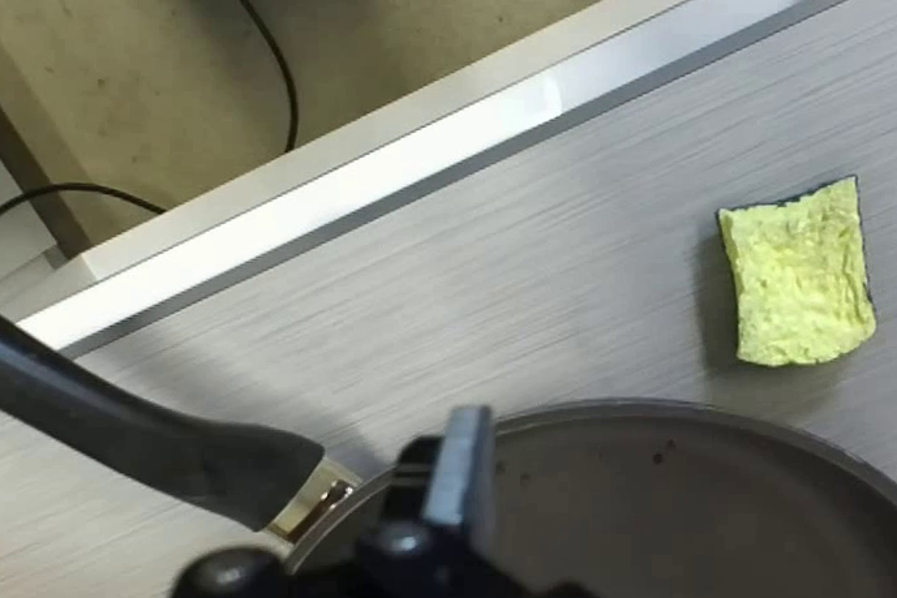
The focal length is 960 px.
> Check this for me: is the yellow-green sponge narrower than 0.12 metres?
Yes.
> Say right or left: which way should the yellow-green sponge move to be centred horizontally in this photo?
Left.
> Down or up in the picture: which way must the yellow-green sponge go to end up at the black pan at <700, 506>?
Down.
